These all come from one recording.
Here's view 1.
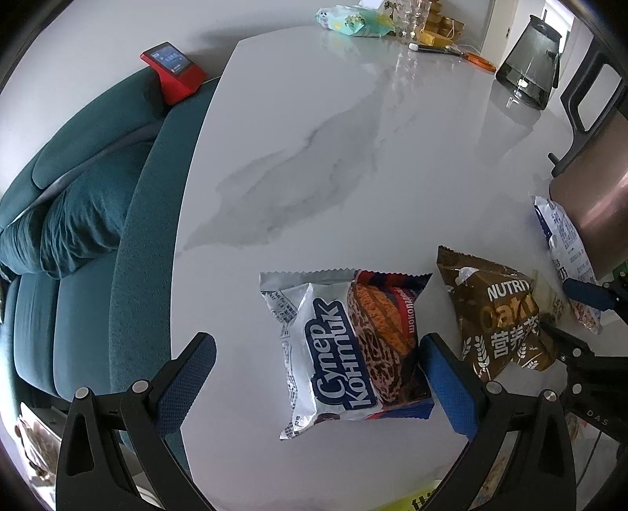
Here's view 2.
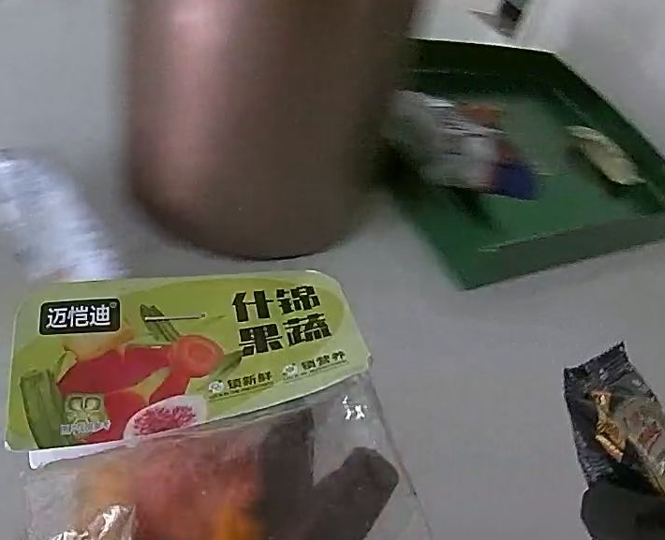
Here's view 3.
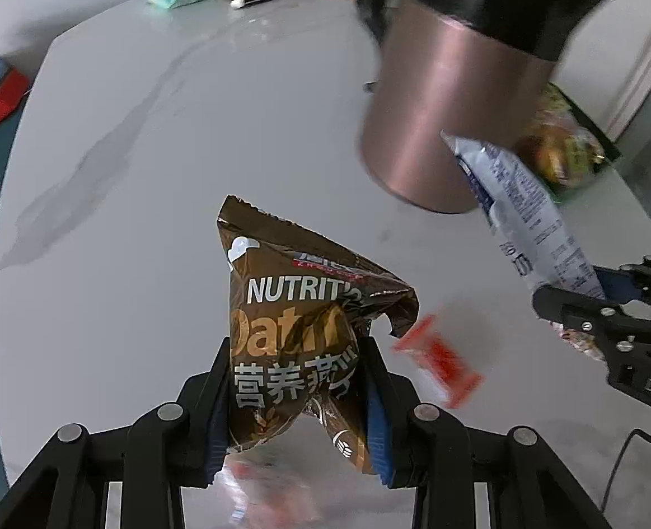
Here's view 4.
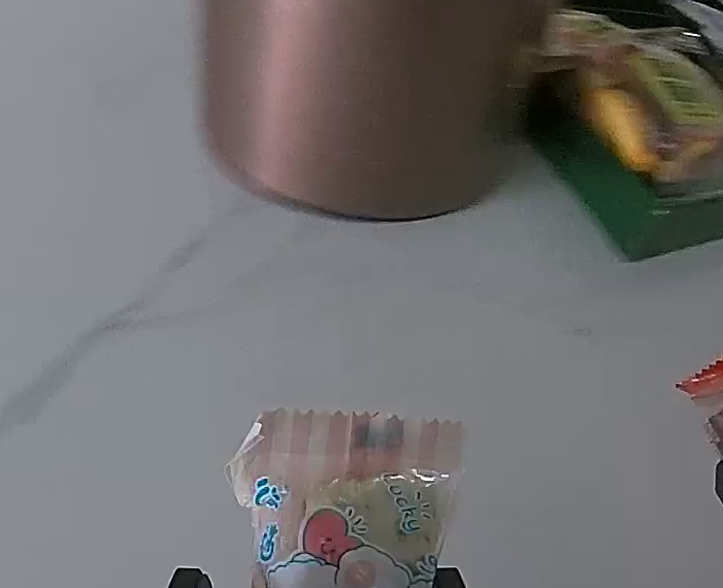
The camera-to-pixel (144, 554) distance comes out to 16.2 centimeters.
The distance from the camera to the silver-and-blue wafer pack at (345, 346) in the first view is 8.7 centimeters.
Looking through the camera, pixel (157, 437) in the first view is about 4.1 centimeters away.
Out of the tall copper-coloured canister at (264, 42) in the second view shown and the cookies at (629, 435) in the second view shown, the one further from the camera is the tall copper-coloured canister.
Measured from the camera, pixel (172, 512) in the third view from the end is 7.3 centimeters away.
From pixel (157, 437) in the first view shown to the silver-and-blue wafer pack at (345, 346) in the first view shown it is 7.2 centimeters.
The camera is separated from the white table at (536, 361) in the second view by 28.4 centimeters.
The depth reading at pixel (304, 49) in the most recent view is 20.0 centimeters.
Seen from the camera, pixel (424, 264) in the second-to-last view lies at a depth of 26.0 centimeters.
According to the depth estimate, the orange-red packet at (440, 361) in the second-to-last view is 20.9 centimeters from the camera.
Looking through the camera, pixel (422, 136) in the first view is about 19.1 centimeters away.
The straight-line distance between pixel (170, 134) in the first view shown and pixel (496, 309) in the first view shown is 57.6 centimeters.
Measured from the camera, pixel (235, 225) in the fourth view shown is 24.0 centimeters away.
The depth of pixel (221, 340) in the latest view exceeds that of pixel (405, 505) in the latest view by 9.9 centimeters.
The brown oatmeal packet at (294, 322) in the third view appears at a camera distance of 8.6 centimeters.
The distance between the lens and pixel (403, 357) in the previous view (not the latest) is 22.4 centimeters.
